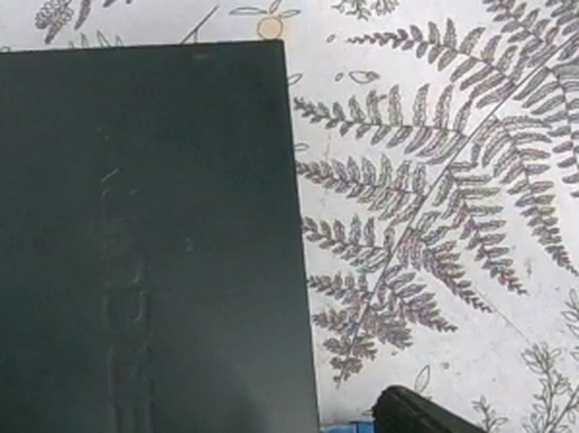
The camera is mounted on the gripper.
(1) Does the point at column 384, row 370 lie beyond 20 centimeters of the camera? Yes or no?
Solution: Yes
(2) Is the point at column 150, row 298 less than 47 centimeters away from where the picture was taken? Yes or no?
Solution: Yes
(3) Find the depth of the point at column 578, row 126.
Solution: 29.0 centimeters
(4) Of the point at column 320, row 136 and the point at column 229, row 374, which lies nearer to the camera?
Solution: The point at column 229, row 374
